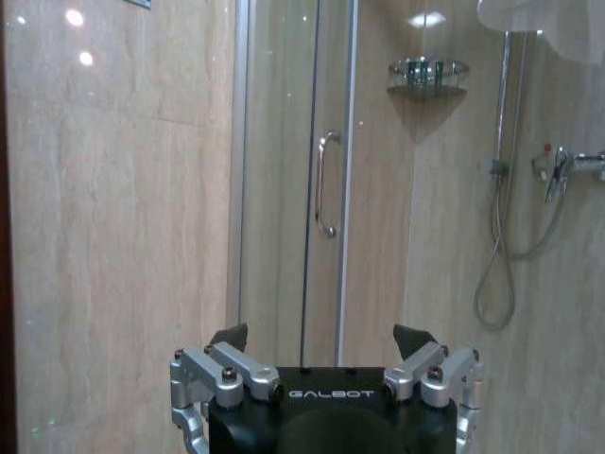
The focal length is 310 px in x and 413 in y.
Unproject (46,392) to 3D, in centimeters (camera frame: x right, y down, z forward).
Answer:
(-64.4, 30.1, 75.7)

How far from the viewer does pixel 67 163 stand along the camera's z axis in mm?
736

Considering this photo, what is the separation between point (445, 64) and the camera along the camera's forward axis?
1.227 meters

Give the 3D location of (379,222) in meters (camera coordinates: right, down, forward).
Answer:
(0.314, -0.028, 1.318)

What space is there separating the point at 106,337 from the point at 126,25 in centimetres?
61.0

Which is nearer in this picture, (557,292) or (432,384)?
(432,384)

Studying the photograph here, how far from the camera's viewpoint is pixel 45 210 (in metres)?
0.723

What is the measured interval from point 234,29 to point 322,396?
96.6 centimetres

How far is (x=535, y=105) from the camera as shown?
3.278 feet

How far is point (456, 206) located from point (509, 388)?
0.525 metres

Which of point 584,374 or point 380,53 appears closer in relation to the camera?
point 584,374

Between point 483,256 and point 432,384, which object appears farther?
point 483,256

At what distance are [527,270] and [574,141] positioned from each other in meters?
0.323

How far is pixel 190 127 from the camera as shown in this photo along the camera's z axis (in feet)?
2.873

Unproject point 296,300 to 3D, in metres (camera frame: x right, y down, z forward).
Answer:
(-0.022, 0.116, 0.693)

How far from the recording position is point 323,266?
0.637 meters

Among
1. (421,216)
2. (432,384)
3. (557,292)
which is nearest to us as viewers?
(432,384)

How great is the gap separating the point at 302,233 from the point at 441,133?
0.899 meters

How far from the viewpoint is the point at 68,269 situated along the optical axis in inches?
29.73

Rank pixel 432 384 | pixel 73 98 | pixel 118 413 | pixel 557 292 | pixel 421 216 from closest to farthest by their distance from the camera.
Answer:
1. pixel 432 384
2. pixel 73 98
3. pixel 118 413
4. pixel 557 292
5. pixel 421 216

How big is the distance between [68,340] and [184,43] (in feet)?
2.159

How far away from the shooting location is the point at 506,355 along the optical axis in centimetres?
108.1

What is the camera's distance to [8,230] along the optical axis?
0.681 m
